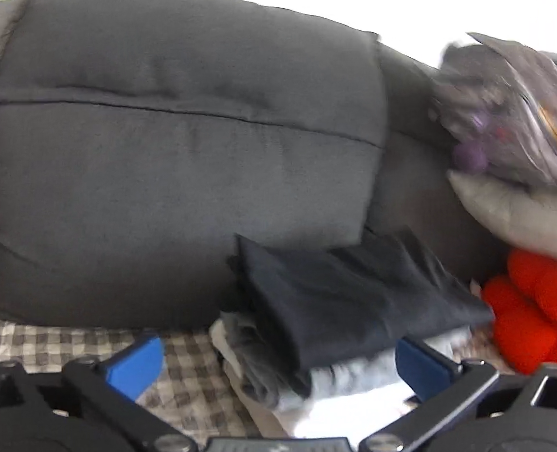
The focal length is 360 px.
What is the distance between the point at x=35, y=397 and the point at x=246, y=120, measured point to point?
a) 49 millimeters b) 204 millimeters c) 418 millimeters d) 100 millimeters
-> c) 418 millimeters
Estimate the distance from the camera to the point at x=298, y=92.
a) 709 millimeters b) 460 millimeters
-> b) 460 millimeters
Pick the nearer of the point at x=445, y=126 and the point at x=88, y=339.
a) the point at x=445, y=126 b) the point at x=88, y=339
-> b) the point at x=88, y=339
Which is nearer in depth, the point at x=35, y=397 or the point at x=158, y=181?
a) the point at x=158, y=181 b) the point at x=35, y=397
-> b) the point at x=35, y=397
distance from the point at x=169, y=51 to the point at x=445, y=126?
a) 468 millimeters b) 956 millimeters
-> a) 468 millimeters
